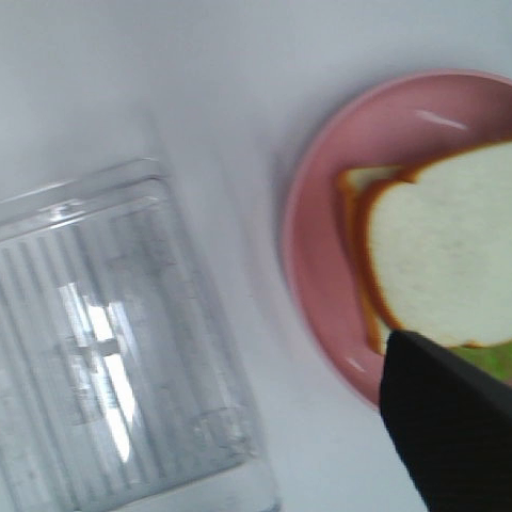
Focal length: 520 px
From the wrist camera's point of view, how high or low is the pink plate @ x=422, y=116 relative to the gripper's aim, in mm? Format: JSON Positive means up. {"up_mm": 24}
Side offset from my fingertips to the pink plate, in mm? Format: JSON Use signs: + is left. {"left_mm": -148}
left or right for the bread slice @ x=436, y=237
Format: JSON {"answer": "right"}
Along the approach direction, how far is the pink plate past the fingertips, in mm? Format: JSON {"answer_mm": 219}
